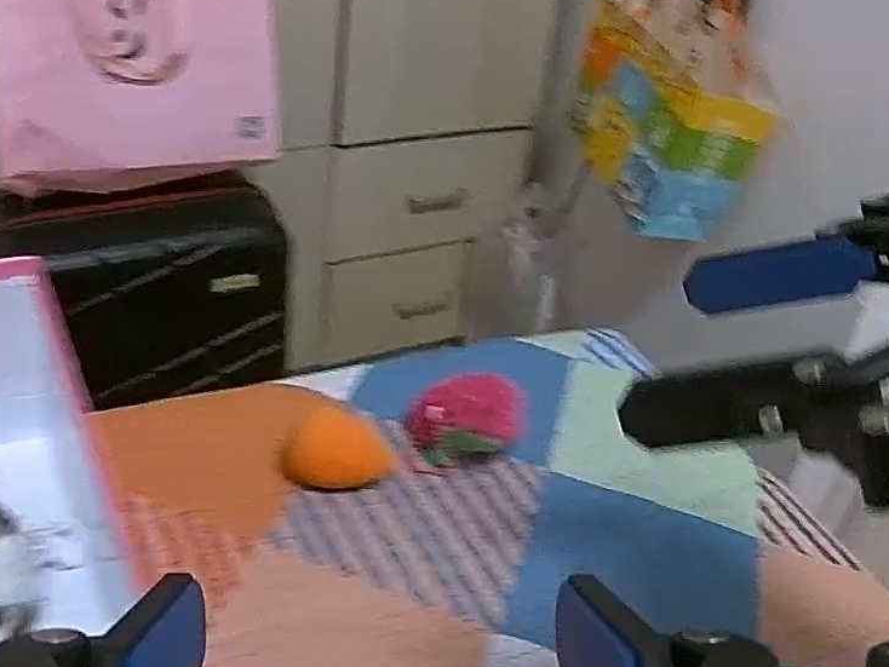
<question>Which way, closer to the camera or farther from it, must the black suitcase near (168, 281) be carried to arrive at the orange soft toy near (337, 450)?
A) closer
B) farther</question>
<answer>A)</answer>
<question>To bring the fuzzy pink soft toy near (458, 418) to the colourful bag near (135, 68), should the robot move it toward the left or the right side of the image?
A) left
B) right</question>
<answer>A)</answer>
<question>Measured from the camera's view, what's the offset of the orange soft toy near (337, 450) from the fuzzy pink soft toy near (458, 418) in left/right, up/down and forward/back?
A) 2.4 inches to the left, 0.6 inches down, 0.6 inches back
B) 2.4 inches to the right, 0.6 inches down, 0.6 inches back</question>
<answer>A)</answer>
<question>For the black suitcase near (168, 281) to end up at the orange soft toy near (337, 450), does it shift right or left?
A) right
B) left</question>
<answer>A)</answer>
